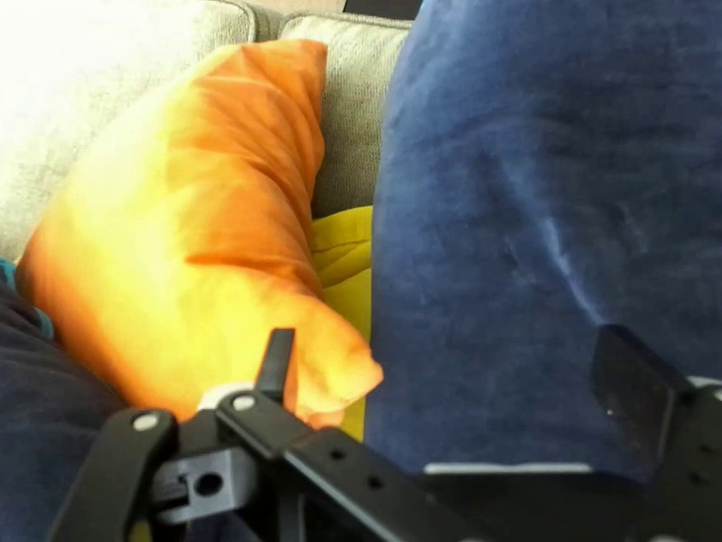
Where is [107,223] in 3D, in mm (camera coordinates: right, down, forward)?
(-130, -24, 278)

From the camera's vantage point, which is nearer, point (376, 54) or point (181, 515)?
point (181, 515)

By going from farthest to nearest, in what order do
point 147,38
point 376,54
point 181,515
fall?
point 147,38 → point 376,54 → point 181,515

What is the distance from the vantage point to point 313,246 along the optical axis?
1.246 feet

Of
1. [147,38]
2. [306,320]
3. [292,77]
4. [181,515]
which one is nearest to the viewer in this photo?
[181,515]

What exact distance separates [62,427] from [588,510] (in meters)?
0.188

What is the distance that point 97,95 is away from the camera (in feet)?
1.927

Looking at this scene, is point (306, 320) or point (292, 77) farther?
point (292, 77)

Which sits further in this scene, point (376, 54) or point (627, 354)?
point (376, 54)

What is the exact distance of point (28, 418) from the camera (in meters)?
0.202

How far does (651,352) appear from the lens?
0.455 feet

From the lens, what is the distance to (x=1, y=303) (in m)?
0.270

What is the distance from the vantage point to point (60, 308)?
291mm

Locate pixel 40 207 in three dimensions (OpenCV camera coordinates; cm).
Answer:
(-35.9, -7.1, 60.9)

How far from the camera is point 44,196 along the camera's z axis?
60.8 cm

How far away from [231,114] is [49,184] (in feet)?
1.305

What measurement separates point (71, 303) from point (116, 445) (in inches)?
8.43

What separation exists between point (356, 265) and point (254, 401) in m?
0.241

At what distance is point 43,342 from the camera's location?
25.3cm

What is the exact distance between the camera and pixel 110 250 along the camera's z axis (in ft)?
0.889

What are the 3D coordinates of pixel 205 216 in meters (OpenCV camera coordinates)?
(-0.072, -0.025, 0.254)

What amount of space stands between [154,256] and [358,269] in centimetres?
13.7

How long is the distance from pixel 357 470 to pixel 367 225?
0.303 metres
